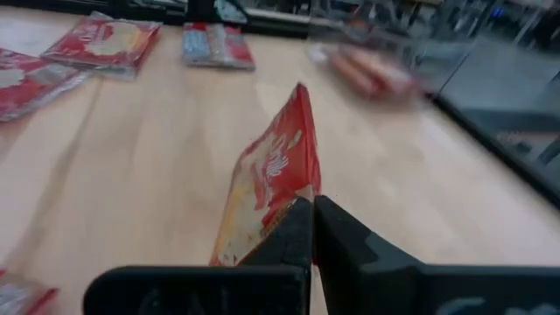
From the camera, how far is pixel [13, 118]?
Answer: 0.255 metres
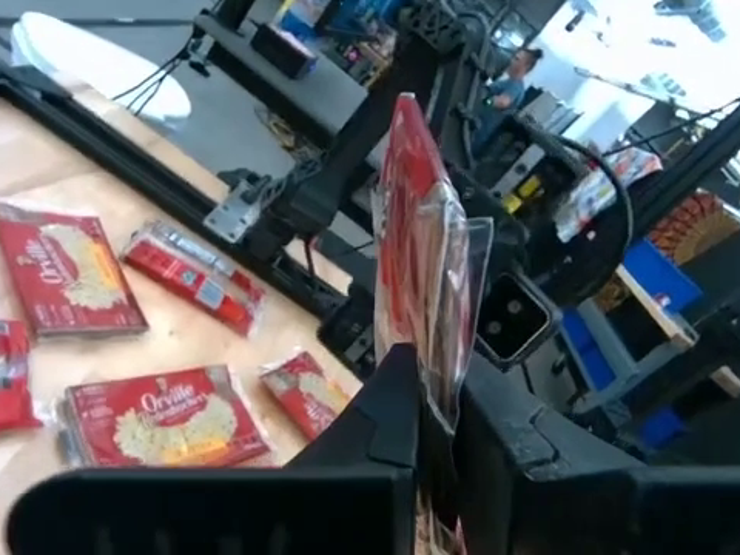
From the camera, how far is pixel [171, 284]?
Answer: 0.569 metres
